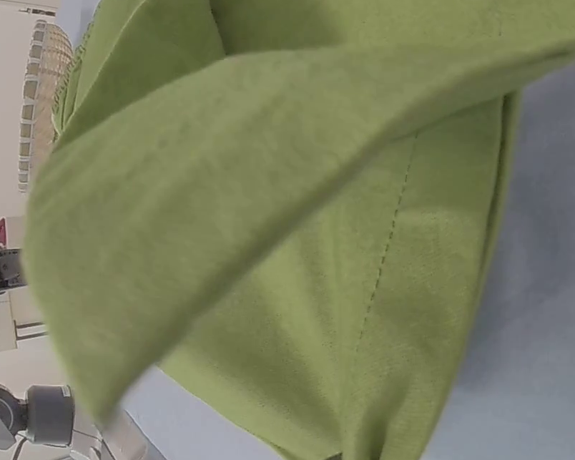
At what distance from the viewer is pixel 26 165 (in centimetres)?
50.4

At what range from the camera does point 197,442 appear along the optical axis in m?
0.226

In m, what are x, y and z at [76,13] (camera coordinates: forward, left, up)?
(0.624, 0.408, 0.407)

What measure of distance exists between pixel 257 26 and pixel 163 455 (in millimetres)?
348

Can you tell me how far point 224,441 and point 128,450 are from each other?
230mm

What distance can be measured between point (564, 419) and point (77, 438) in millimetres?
570

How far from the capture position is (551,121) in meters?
0.074

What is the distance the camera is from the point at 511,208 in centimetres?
8.1

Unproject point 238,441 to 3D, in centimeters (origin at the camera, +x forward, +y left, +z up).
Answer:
(18.5, 3.0, -11.3)

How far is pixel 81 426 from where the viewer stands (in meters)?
0.440

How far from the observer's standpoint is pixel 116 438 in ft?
1.233

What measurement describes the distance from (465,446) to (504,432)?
0.014m

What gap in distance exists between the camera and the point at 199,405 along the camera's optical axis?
0.718ft

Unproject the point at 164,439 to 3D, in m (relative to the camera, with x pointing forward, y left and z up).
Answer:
(0.277, 0.108, -0.168)

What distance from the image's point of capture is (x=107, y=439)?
400 millimetres

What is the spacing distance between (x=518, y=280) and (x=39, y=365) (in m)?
3.663

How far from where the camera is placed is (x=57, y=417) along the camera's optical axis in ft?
1.450
